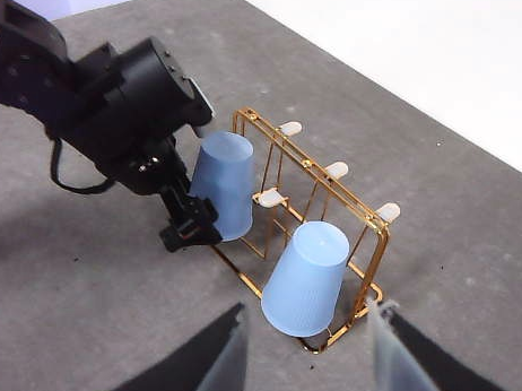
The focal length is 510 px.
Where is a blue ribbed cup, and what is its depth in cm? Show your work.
Position in the image: (301, 292)
Edge pixels: (273, 269), (339, 286)
Size in the image = √((339 − 273)² + (286 − 269)²) = 68 px
True size ≈ 6.8 cm
Depth = focal length × true size ÷ size in the image = 510 × 6.8 ÷ 68 = 51.0 cm
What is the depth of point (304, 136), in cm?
81.8
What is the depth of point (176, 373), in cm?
9.0
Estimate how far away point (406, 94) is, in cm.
94.3
